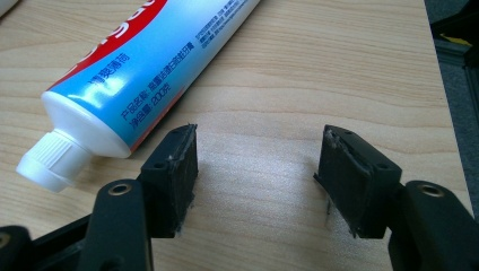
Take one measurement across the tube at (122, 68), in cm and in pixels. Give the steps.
Physical size ≈ 3.8 cm
Edges: (100, 43), (164, 115)
Size in the image = √((164 − 100)² + (115 − 43)²) = 96 px
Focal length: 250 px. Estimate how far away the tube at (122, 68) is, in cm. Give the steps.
Depth = focal length × physical size ÷ size in the image = 250 × 3.8 ÷ 96 = 9.9 cm
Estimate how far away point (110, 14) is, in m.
0.164
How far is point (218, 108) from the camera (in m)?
0.126
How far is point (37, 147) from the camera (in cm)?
8.6
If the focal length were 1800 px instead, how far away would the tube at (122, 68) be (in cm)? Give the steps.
Depth = focal length × physical size ÷ size in the image = 1800 × 3.8 ÷ 96 = 71.2 cm
